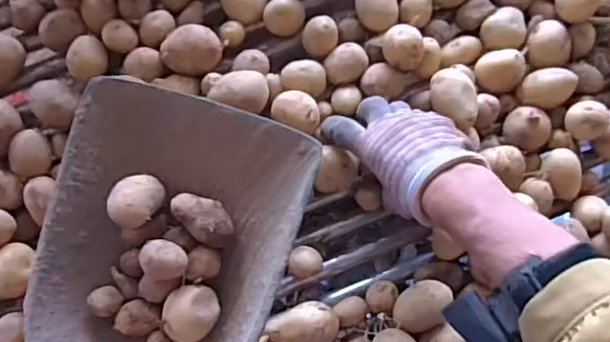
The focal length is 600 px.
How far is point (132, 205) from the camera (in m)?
0.43
